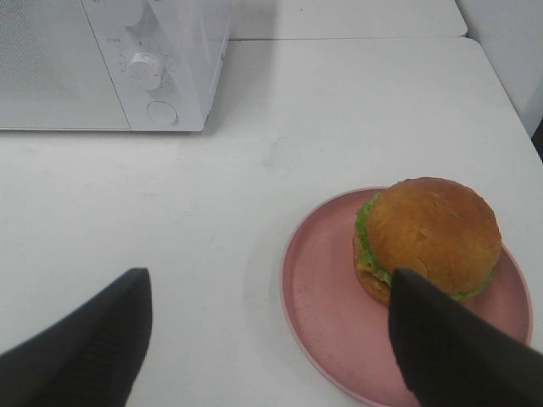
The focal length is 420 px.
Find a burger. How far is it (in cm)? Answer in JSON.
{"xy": [433, 233], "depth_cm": 31.5}
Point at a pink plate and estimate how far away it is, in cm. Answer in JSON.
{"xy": [327, 314], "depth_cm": 37.7}
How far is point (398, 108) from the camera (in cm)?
57.2
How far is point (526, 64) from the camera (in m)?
0.549
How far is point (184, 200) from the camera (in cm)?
47.6
